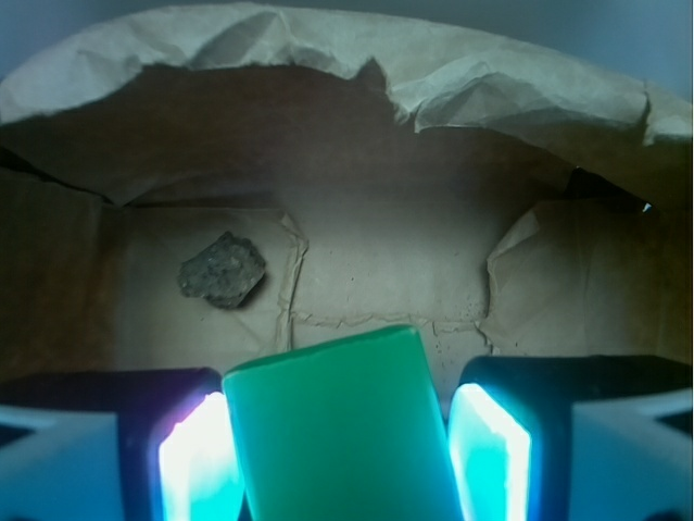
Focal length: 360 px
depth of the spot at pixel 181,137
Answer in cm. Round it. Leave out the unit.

13

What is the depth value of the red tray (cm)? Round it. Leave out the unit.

not in view

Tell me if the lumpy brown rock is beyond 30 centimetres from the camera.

no

